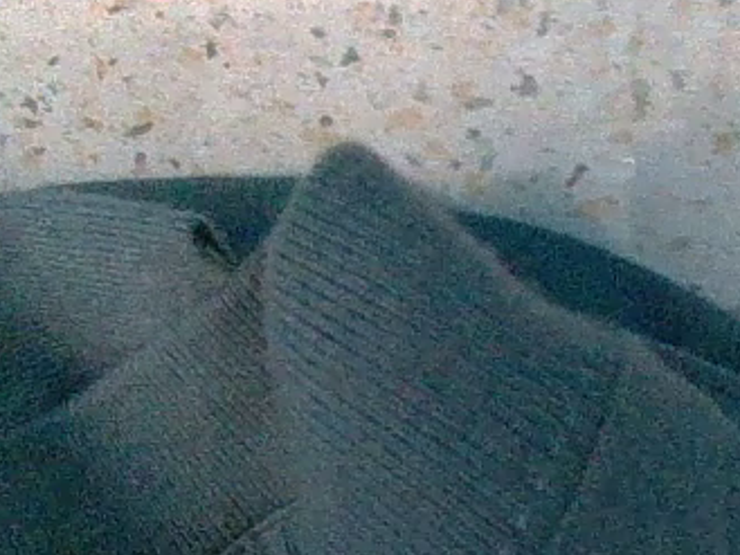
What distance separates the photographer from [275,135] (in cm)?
9.8

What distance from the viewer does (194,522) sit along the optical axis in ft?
0.270

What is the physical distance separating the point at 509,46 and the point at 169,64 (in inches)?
1.55

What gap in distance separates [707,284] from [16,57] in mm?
85

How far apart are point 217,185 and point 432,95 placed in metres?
0.026

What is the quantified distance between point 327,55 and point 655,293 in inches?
1.65

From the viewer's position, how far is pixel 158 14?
10.2 centimetres

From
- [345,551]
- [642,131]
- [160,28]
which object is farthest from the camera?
[160,28]

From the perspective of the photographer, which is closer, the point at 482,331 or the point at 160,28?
the point at 482,331

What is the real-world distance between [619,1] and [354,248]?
0.037 meters

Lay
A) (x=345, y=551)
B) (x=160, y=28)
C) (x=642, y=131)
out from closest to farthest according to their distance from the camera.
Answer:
(x=345, y=551) < (x=642, y=131) < (x=160, y=28)

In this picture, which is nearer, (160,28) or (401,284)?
(401,284)

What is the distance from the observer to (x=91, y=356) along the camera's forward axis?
0.313 feet

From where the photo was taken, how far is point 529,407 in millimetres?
59

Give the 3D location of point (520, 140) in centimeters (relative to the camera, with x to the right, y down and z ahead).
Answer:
(1.5, -1.3, 8.7)

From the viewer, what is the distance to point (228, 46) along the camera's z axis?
0.099 m

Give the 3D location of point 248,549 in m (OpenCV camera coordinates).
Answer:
(-0.011, 0.025, 0.081)

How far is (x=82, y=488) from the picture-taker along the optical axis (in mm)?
84

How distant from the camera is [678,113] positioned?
81 millimetres

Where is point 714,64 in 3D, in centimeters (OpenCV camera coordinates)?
(3.1, -1.9, 7.9)

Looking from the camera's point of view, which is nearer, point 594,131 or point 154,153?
point 594,131

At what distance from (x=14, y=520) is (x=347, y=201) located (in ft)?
0.148

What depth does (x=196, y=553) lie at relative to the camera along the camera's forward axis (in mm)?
82
